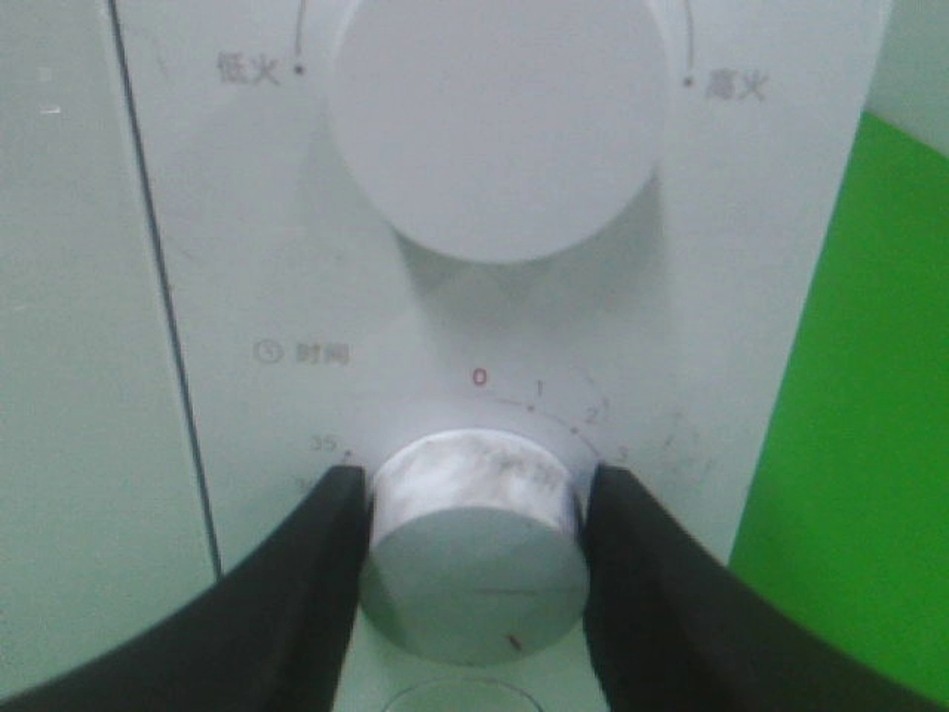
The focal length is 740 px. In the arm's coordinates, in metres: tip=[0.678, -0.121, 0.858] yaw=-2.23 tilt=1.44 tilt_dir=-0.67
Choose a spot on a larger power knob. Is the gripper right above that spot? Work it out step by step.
Larger power knob: pixel (497, 110)
Spot straight below the gripper: (476, 521)
Gap right in the picture ≈ -0.002 m
Gap up in the picture ≈ -0.010 m (as if seen from straight overhead; perspective puts the point's pixel above the landing spot)
Picture right, in the arm's axes = (cos(yaw), sin(yaw)) = (cos(-2.23), sin(-2.23)) = (-0.612, -0.790)
Picture up, in the arm's axes = (-sin(yaw), cos(yaw)) = (0.790, -0.612)
Move = gap right * picture right + gap up * picture up = -0.002 * (-0.612, -0.790) + (-0.010) * (0.790, -0.612) = (-0.007, 0.008) m
Target = tip + move = (0.678, -0.121) + (-0.007, 0.008) = (0.671, -0.113) m
Length of the move = sqrt((-0.007)^2 + 0.008^2) = 0.011 m
Lined up (within 0.02 m)? 0.011 < 0.02, so yes
